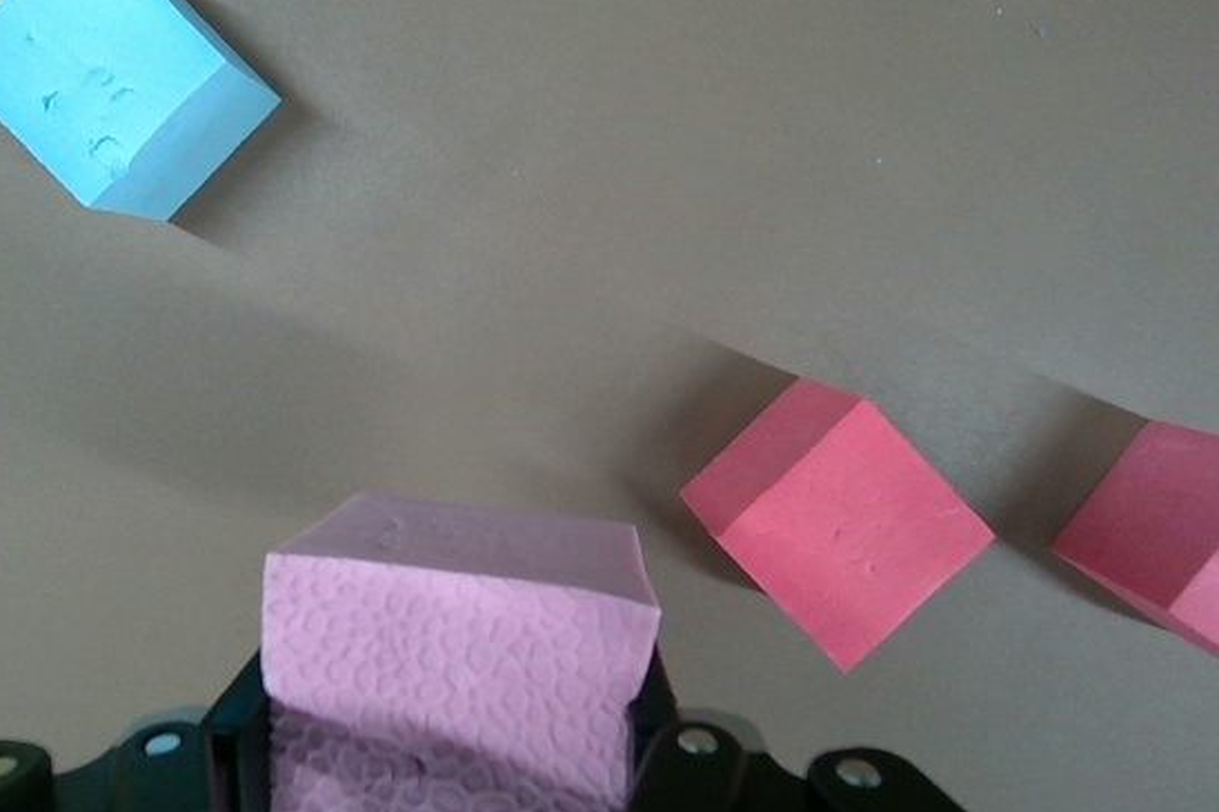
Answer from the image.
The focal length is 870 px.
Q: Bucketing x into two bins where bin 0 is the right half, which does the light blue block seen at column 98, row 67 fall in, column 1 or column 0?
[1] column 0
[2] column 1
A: 2
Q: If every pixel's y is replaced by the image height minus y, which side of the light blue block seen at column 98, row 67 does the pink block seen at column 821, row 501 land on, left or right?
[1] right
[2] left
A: 1
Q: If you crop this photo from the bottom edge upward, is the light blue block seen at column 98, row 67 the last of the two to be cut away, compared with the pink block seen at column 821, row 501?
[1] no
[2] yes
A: 2
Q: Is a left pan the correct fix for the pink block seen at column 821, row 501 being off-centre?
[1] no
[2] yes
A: 1
